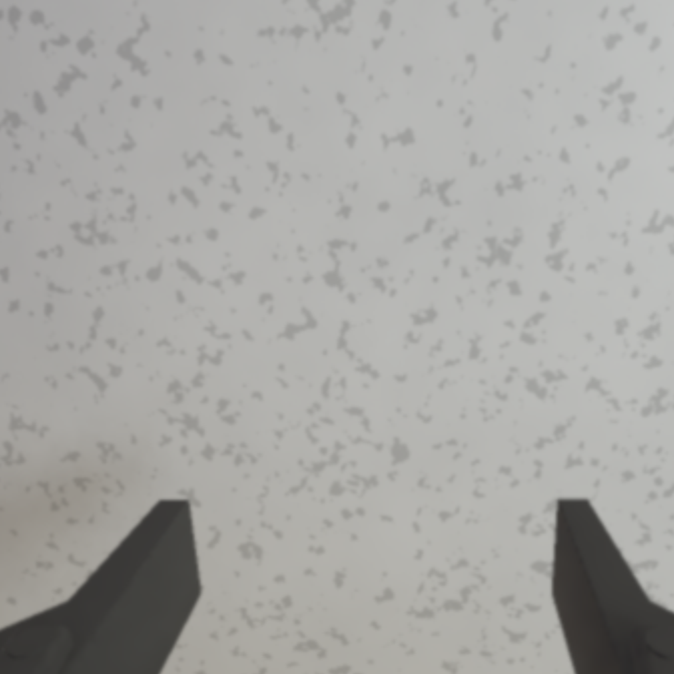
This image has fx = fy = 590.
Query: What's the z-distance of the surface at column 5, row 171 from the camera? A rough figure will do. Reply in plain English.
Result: The range from the camera to the surface at column 5, row 171 is 242 millimetres.
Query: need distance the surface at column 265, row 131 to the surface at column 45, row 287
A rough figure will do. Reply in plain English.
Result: Measured point to point, the surface at column 265, row 131 and the surface at column 45, row 287 are 110 millimetres apart.
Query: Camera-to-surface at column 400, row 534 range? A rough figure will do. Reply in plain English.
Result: The surface at column 400, row 534 appears at a camera distance of 266 millimetres.
